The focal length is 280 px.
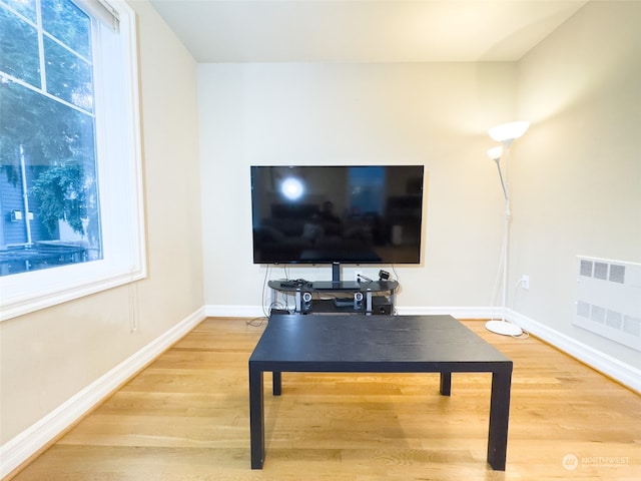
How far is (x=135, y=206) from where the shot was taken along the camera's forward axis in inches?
73.0

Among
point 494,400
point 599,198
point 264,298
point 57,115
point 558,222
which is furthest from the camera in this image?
point 264,298

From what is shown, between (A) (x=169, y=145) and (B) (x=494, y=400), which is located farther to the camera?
(A) (x=169, y=145)

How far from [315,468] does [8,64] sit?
220 cm

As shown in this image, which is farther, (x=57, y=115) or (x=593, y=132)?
(x=593, y=132)

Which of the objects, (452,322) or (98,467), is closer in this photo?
(98,467)

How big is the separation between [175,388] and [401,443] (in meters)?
1.32

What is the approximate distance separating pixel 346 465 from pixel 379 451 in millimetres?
169

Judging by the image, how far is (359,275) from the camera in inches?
107

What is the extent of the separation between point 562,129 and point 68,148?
342cm

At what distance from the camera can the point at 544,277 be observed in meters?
2.36

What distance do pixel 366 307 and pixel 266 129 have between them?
6.36 feet

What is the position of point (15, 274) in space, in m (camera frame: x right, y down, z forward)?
(-1.40, 0.15, 1.27)

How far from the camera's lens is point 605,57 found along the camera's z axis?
185 cm

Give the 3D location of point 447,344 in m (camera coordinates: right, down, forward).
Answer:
(0.58, 0.47, 1.26)

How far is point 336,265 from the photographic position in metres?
2.63

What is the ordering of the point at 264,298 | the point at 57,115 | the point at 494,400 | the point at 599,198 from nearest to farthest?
the point at 494,400 → the point at 57,115 → the point at 599,198 → the point at 264,298

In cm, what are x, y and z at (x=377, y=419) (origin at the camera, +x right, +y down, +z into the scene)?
(29, 92, 142)

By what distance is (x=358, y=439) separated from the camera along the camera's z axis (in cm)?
128

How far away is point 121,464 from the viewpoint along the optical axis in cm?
115

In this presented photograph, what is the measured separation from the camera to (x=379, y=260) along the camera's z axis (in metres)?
2.61

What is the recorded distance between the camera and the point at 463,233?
2768 millimetres

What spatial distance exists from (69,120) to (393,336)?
2.13 meters
